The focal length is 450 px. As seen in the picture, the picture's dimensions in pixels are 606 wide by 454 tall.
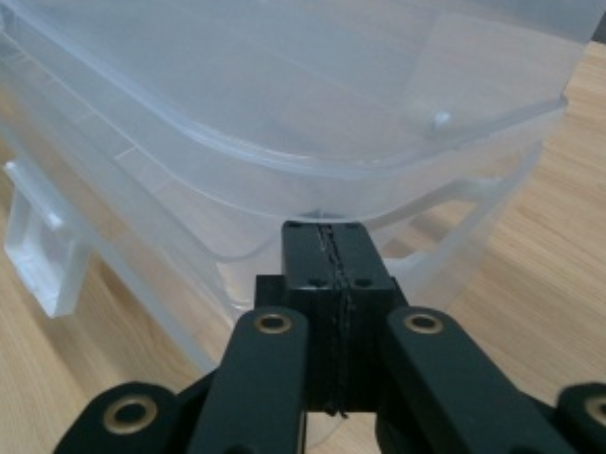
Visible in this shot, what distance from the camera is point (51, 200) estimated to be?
0.21 metres

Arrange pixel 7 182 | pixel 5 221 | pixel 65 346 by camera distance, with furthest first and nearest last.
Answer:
pixel 7 182 → pixel 5 221 → pixel 65 346

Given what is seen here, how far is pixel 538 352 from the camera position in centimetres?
24.8

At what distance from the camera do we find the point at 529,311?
0.869 ft

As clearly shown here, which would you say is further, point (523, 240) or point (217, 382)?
point (523, 240)

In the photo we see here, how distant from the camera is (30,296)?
285 millimetres

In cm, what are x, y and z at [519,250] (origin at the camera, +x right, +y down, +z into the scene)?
(13.6, 1.5, 29.2)

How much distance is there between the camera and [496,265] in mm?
286

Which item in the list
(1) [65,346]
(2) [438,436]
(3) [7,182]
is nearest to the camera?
(2) [438,436]

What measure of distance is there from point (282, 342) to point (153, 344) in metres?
0.22

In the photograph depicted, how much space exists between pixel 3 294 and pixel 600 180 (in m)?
0.42

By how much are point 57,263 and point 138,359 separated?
0.07 metres

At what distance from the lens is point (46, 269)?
228mm

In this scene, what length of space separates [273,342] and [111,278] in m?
0.26

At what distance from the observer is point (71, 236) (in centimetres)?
20.7

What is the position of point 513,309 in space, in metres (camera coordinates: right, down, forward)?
(0.120, 0.047, 0.266)

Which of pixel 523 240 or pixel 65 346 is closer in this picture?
pixel 65 346

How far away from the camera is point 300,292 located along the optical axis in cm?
8.1

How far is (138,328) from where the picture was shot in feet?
0.88

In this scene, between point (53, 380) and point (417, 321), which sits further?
point (53, 380)

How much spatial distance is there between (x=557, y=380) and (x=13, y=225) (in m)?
0.30

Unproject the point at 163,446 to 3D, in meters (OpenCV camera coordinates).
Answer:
(-0.016, 0.025, 0.050)
